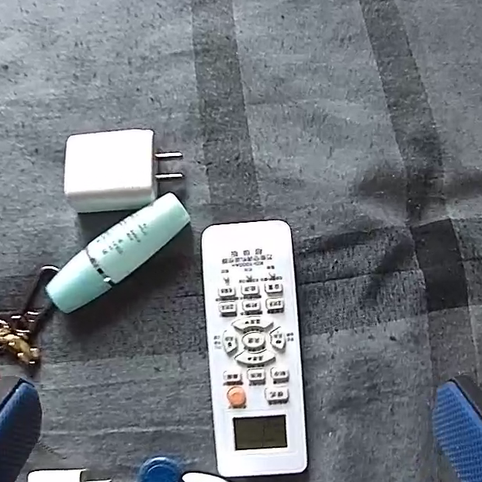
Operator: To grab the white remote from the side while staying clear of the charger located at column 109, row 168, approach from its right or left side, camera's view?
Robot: right
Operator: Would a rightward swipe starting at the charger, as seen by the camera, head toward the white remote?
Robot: yes
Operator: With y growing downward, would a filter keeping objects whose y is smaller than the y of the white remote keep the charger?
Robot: yes
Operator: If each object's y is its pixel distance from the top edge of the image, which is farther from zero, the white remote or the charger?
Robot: the white remote
